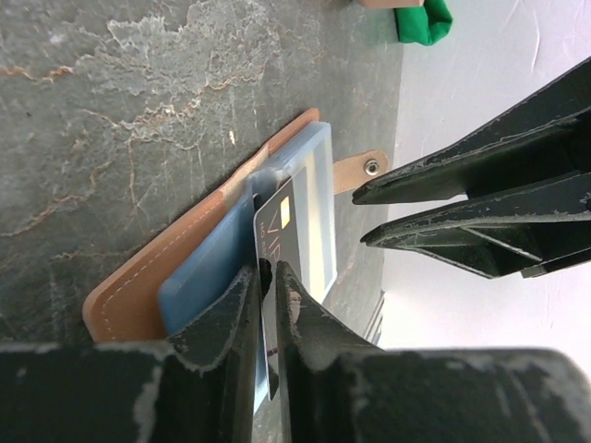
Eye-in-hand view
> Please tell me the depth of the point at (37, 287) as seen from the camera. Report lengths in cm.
Approximately 7.5 cm
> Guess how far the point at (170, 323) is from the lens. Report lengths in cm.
Approximately 10.9 cm
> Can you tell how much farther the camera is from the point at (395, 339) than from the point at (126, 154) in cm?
Approximately 58.4 cm
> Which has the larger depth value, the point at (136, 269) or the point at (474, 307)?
The point at (474, 307)
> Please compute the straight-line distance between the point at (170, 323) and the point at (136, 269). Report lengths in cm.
Approximately 2.0 cm
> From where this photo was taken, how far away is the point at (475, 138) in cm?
Approximately 16.4 cm
